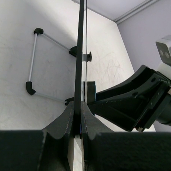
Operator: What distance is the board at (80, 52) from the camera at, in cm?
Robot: 14.7 cm.
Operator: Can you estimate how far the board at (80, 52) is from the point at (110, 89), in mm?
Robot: 140 mm.
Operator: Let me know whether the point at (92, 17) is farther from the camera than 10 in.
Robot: Yes.
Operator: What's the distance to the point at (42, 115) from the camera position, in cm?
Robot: 26.3 cm.
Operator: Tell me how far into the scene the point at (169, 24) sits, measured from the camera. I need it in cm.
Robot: 75.0 cm.
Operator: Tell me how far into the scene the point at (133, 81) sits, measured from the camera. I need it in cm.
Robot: 26.3 cm.
